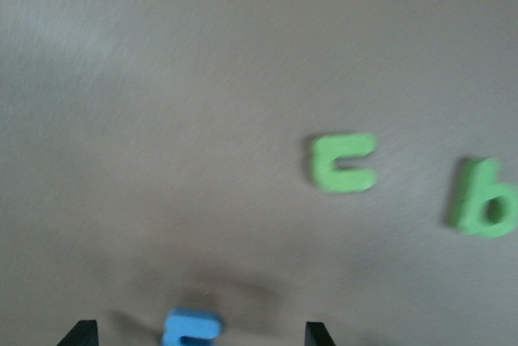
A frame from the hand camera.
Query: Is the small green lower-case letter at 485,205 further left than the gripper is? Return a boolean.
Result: False
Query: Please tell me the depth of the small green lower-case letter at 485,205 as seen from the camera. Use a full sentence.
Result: The z-distance from the camera to the small green lower-case letter at 485,205 is 15.7 cm.
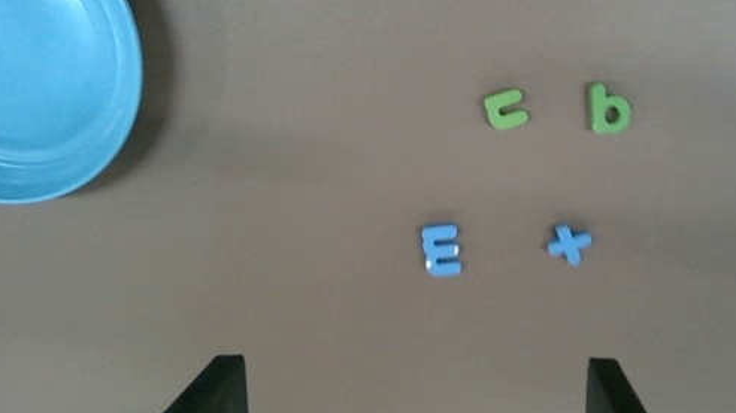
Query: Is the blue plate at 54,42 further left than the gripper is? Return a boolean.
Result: True
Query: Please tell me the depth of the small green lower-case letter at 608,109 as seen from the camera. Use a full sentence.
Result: The z-distance from the camera to the small green lower-case letter at 608,109 is 37.7 cm.
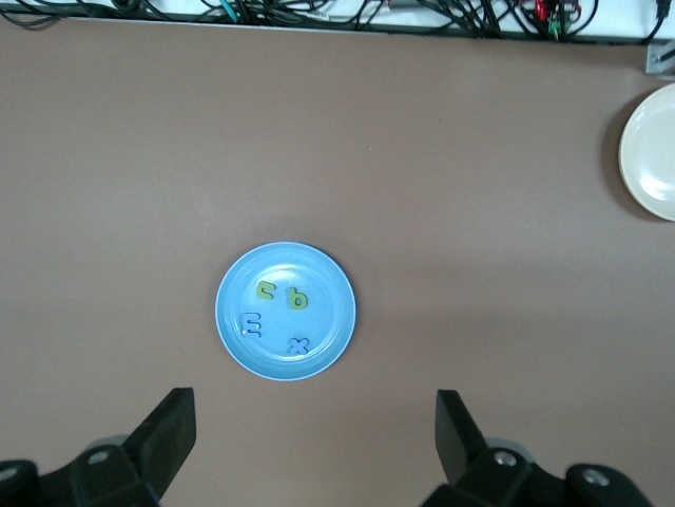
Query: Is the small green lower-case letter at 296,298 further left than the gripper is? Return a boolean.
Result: True
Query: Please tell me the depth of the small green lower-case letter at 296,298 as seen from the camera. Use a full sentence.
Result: The z-distance from the camera to the small green lower-case letter at 296,298 is 60.1 cm.
